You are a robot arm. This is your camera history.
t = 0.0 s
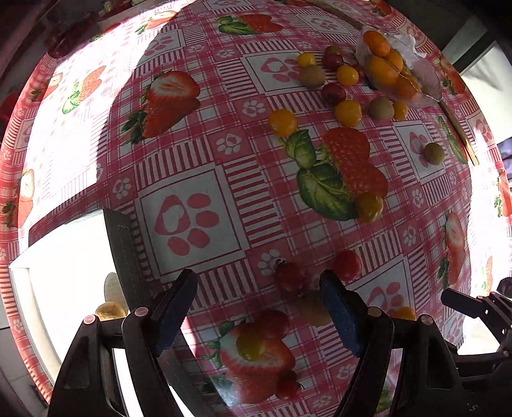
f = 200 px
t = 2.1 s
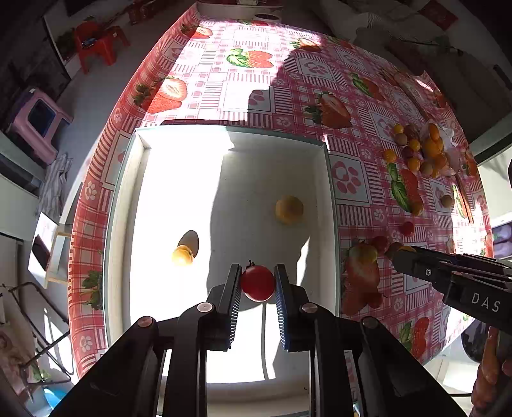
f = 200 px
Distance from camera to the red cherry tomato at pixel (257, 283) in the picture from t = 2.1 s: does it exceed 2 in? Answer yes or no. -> Yes.
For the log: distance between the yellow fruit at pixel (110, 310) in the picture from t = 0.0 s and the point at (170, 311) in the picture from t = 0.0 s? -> Somewhere around 3.1 in.
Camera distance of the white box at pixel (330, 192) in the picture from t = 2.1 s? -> Looks like 7.3 in.
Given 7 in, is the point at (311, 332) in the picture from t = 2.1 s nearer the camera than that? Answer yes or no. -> Yes.
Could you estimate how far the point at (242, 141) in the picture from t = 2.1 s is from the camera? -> Maybe 7.8 in.
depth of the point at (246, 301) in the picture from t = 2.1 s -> Approximately 6.8 in.
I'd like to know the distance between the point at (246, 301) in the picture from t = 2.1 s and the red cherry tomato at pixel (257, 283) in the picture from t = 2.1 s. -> Roughly 2.8 in.
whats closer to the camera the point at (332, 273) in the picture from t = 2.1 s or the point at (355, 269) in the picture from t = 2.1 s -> That would be the point at (332, 273) in the picture from t = 2.1 s.
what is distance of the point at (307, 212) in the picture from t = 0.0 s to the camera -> Around 5.5 in.
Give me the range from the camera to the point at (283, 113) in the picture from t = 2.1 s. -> The camera is 9.5 in from the point at (283, 113) in the picture from t = 2.1 s.
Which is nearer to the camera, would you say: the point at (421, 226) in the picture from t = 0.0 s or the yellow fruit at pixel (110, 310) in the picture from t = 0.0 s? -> The yellow fruit at pixel (110, 310) in the picture from t = 0.0 s sits closer.
